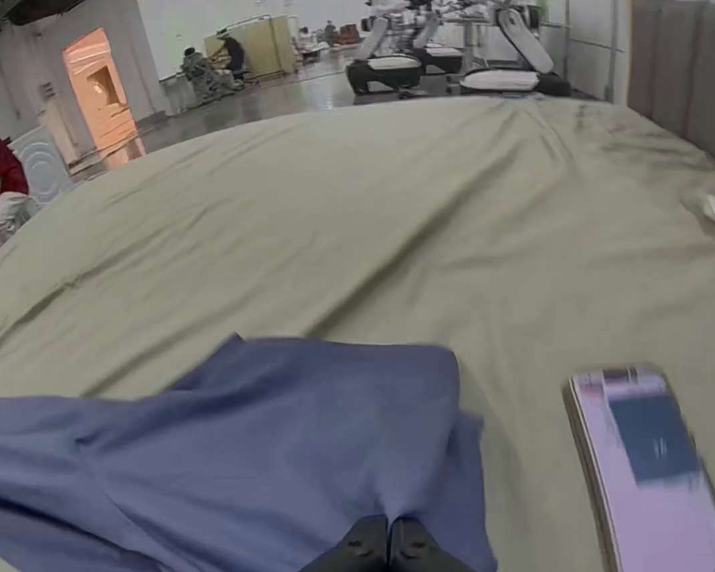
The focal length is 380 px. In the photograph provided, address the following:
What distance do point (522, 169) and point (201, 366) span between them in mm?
451

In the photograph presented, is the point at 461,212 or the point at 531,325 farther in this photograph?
the point at 461,212

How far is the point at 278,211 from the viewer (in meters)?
0.460

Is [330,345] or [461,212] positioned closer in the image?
[330,345]

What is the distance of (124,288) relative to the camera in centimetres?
39.5

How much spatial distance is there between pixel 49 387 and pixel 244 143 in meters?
0.687

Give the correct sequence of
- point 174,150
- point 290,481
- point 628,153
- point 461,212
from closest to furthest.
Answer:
point 290,481 → point 461,212 → point 628,153 → point 174,150

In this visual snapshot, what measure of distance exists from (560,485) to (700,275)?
27.2cm

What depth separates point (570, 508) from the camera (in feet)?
0.481

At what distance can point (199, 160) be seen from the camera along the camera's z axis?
805mm

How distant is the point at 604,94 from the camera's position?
2672 mm

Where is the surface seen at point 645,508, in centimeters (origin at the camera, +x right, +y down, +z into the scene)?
(14.5, 10.4, 12.9)

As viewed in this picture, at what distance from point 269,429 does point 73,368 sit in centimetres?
26.0

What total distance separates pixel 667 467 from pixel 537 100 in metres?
0.997

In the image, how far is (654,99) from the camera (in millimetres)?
697

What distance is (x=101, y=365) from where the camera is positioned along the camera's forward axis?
292 millimetres

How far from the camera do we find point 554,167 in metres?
0.474

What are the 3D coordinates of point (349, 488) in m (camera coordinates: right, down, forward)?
(-0.005, 0.085, 0.145)

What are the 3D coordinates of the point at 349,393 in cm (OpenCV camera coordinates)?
(-0.5, 5.4, 18.9)

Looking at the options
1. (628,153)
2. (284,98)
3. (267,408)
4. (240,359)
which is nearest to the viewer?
(267,408)

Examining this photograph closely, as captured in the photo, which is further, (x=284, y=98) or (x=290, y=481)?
(x=284, y=98)

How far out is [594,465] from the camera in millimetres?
156

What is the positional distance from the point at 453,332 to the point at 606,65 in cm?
366.9
